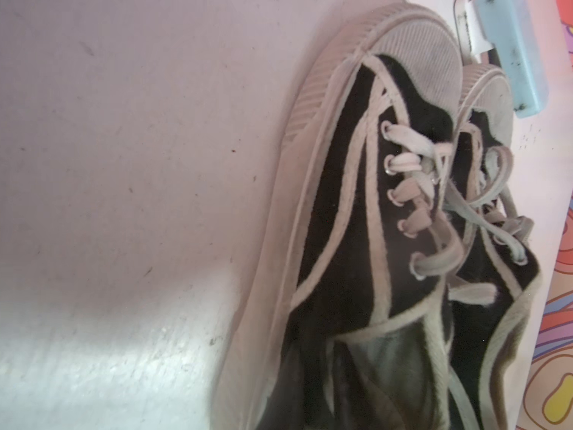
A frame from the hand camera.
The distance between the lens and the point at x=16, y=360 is 9.7 centimeters.
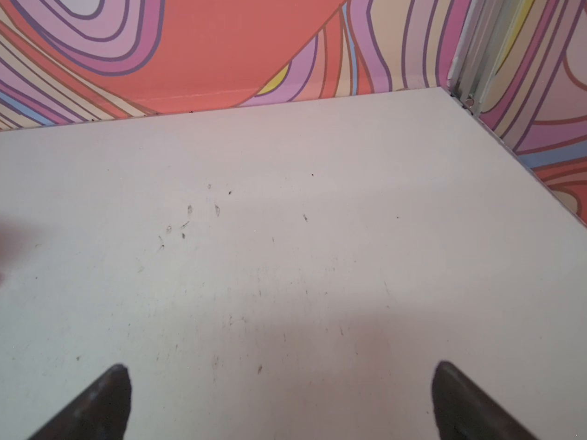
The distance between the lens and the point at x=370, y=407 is 16.8 centimeters.
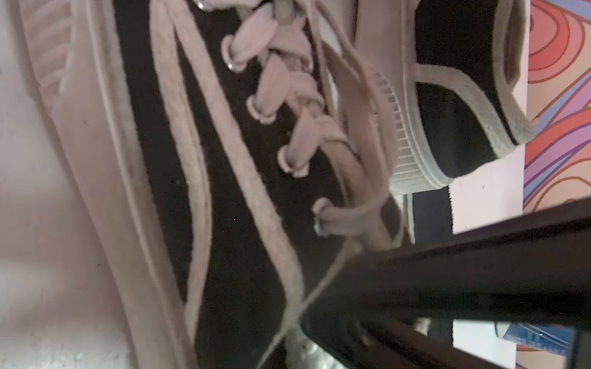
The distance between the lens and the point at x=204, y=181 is 9.0 centimeters.
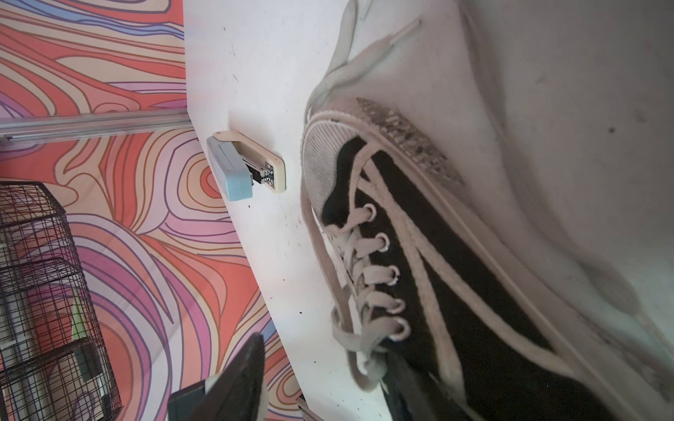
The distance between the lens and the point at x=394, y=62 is 13.6 centimeters.
